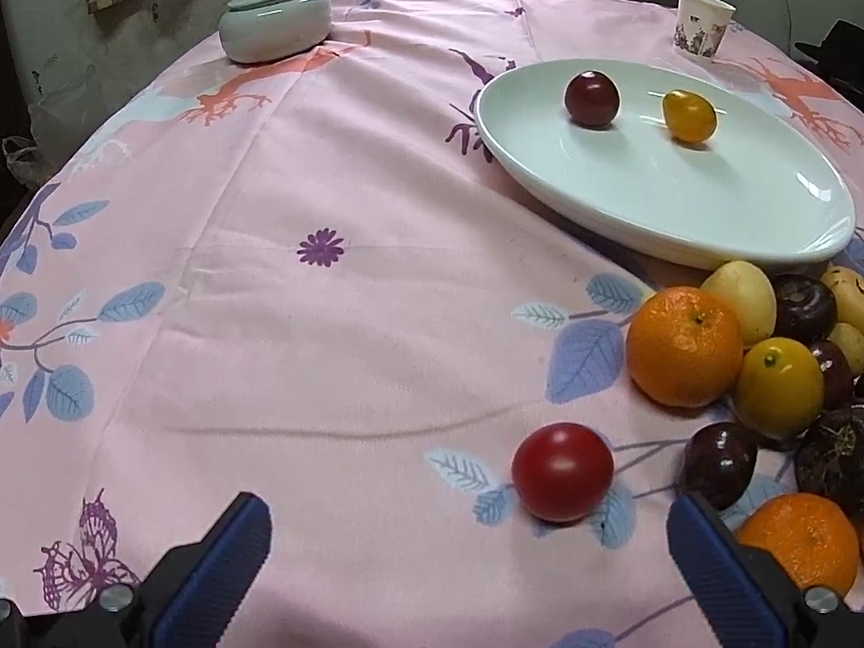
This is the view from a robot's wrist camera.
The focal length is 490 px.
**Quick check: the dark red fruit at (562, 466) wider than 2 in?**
no

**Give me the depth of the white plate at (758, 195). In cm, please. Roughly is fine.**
28 cm

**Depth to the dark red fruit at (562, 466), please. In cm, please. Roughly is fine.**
14 cm

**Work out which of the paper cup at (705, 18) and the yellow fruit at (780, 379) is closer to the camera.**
the yellow fruit

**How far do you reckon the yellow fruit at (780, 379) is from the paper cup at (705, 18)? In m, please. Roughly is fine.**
0.51 m

